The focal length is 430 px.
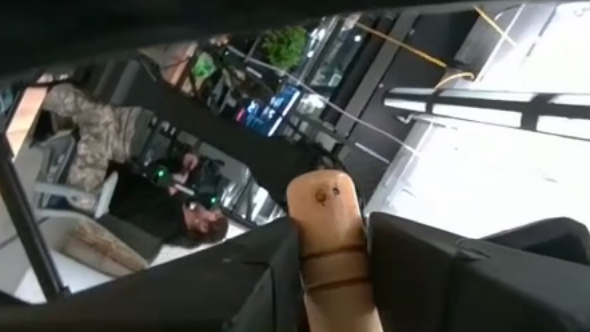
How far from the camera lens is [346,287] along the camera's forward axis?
0.10 meters

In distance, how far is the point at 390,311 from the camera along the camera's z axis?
0.09 metres

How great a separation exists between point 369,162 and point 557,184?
222.1cm

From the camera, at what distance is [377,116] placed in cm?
467.7

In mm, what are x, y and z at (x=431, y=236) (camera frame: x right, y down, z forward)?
(25, 13, 78)

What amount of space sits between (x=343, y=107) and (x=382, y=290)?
4610 millimetres

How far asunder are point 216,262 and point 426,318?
0.120 feet

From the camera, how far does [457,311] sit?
0.06m

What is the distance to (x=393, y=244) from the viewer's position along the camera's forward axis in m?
0.09

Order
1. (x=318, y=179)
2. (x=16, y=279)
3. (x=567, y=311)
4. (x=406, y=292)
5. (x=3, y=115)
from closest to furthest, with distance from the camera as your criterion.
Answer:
(x=567, y=311) → (x=406, y=292) → (x=318, y=179) → (x=3, y=115) → (x=16, y=279)

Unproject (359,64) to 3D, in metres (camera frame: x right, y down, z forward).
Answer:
(0.695, -1.092, 4.656)

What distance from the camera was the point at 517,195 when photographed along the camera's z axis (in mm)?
2861

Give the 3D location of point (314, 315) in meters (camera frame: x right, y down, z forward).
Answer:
(0.004, 0.034, 0.099)

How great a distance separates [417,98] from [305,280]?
12.255 ft

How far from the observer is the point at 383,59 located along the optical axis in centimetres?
469.0

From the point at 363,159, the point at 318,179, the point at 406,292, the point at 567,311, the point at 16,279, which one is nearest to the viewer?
the point at 567,311

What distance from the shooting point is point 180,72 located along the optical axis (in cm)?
178.1

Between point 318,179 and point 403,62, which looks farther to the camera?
point 403,62

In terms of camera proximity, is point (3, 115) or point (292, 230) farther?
point (3, 115)

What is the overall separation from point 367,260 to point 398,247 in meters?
0.02

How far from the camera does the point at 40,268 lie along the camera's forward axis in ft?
1.84

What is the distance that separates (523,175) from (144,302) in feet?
10.54
